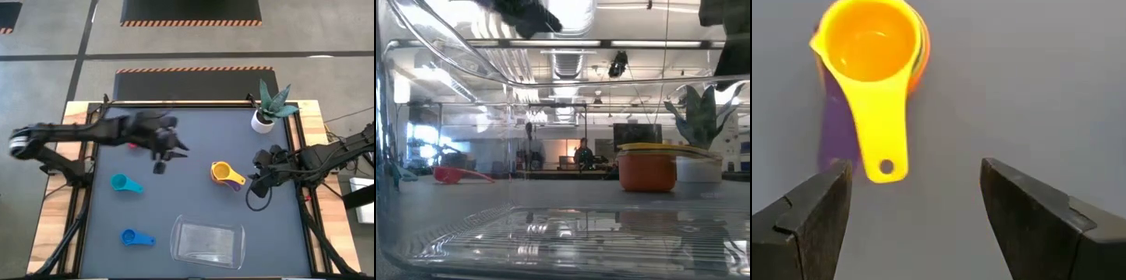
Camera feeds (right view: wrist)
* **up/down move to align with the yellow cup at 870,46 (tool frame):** Up 3.1 cm.
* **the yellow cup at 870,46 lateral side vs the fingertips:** Left.
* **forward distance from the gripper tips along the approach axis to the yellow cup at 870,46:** 14.5 cm.
